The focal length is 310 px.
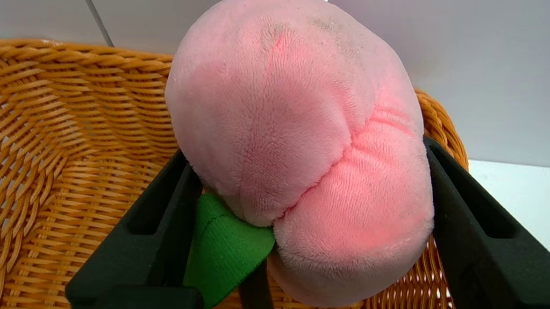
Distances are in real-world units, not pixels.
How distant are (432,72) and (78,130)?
245 mm

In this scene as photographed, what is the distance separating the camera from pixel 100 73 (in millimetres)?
182

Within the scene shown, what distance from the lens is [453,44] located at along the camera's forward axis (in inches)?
6.91

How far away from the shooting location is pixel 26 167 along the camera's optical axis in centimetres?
20.4

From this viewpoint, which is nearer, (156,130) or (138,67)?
(138,67)

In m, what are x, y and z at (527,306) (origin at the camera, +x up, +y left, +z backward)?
(-0.031, -0.052, -0.060)

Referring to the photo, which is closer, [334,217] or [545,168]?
[334,217]

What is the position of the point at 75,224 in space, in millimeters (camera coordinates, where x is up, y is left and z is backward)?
(-47, 134, -207)

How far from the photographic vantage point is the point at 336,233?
7.5 cm

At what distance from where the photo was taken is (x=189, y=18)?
170 millimetres

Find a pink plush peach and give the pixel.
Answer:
(299, 139)

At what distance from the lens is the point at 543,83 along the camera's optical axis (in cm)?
20.0

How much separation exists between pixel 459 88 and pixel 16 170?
30.0 centimetres

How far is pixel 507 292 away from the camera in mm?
65

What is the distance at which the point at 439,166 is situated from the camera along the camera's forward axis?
101 millimetres

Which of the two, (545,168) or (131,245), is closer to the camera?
(131,245)

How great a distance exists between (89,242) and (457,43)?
0.859 feet
